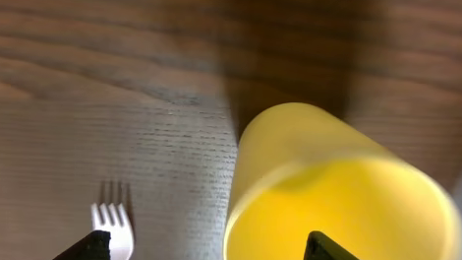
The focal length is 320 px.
Operator: In this photo, which way should my eyes move to go from the yellow cup at [320, 180] to the white plastic fork at [111, 220], left or right? Format: JSON
Robot: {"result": "left"}
Operator: If the white plastic fork at [111, 220] got shoved toward the yellow cup at [320, 180], would it move to the right from the camera's view? Format: JSON
Robot: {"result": "yes"}
